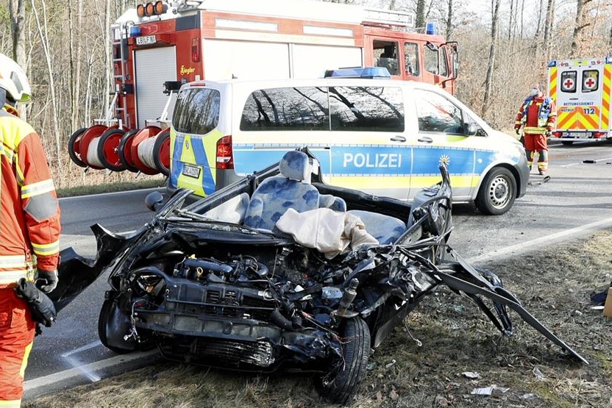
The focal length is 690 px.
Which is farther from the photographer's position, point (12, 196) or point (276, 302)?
point (276, 302)

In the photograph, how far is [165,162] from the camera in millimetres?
9736

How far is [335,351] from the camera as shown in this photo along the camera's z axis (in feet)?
12.1

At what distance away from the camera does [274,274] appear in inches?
157

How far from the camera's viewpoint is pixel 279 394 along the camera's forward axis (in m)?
3.96

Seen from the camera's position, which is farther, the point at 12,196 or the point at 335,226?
the point at 335,226

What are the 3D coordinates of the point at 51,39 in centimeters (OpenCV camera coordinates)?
(-1032, -669, 2771)

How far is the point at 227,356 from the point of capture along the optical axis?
3808 mm

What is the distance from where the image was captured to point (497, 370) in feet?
14.4

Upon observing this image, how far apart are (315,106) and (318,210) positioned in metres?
3.99

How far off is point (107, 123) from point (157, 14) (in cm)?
233

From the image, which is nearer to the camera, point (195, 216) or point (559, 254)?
point (195, 216)

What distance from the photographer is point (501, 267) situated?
6752 mm

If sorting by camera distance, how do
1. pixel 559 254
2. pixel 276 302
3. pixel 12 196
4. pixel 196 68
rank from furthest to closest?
pixel 196 68 > pixel 559 254 > pixel 276 302 > pixel 12 196

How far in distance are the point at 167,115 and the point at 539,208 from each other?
5.86 meters

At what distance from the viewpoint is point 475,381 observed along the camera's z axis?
165 inches

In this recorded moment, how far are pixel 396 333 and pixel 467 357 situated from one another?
0.55m

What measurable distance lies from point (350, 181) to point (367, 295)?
4.48 metres

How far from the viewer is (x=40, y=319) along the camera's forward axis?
3139 millimetres

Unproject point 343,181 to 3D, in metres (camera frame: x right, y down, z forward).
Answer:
(0.44, -0.26, 8.14)

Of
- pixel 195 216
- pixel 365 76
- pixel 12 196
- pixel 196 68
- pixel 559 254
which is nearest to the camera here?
pixel 12 196

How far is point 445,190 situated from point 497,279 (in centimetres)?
80

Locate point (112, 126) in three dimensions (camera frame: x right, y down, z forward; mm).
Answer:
(-3444, -1390, 12164)
